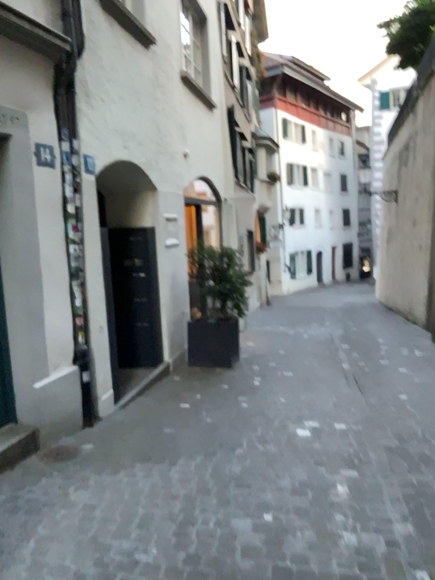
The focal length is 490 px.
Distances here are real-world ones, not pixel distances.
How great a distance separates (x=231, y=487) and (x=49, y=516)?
3.42 feet

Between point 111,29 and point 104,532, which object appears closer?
point 104,532

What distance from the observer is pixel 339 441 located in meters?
3.72

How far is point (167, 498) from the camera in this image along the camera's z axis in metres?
2.81

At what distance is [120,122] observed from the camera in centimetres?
481

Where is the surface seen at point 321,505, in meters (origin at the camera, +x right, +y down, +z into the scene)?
(0.59, 1.25, 2.74)

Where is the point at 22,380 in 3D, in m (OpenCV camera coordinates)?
(-1.39, 0.69, 3.48)

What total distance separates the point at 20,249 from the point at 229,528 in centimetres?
224

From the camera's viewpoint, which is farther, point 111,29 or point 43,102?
point 111,29

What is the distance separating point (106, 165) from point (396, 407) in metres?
3.50

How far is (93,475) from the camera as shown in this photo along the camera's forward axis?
3.10 metres

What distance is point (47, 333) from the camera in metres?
3.61

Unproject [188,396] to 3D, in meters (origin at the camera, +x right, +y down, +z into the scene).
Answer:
(-0.29, 1.15, 4.97)

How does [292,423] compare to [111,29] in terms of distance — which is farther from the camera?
[111,29]

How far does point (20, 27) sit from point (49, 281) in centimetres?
170

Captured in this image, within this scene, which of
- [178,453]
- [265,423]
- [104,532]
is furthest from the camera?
[265,423]

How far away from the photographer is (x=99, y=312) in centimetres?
431

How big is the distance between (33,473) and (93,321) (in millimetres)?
1410

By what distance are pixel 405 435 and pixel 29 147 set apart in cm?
354

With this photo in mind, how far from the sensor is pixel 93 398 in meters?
4.15

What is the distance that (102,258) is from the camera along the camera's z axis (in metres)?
4.41

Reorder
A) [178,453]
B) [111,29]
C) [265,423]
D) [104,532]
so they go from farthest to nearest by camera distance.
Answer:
[111,29]
[265,423]
[178,453]
[104,532]

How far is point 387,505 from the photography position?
2.74 m
